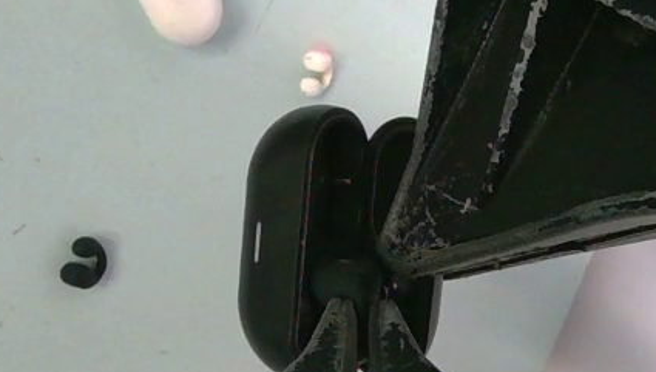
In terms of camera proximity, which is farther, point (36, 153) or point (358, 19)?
point (358, 19)

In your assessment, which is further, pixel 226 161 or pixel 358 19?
pixel 358 19

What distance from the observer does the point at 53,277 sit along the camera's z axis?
0.353 m

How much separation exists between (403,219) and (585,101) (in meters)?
0.053

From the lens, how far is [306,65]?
412 millimetres

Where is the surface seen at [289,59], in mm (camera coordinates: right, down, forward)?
(-23, -76, 412)

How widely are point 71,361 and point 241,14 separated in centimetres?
21.6

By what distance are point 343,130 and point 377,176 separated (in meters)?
0.014

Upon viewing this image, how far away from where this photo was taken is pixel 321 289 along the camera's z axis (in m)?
0.153

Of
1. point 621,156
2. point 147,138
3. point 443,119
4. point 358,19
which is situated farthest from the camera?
point 358,19

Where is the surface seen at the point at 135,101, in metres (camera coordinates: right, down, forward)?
(-0.102, -0.045, 0.365)

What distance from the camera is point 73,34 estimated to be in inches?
13.56

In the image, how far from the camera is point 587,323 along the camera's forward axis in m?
0.588

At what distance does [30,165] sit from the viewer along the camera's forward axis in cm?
34.1

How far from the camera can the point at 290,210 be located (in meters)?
0.154

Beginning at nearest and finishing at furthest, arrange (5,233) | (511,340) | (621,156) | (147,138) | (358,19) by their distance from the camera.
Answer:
(621,156), (5,233), (147,138), (358,19), (511,340)

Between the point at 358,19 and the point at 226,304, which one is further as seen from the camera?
the point at 358,19

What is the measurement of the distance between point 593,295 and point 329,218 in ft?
1.671

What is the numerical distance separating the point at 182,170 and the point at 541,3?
0.975ft

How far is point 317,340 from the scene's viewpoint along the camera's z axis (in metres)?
0.113

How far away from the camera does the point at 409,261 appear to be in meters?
0.153

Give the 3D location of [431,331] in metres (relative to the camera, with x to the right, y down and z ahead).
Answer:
(0.026, 0.036, 0.162)

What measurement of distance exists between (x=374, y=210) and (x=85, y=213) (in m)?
0.240
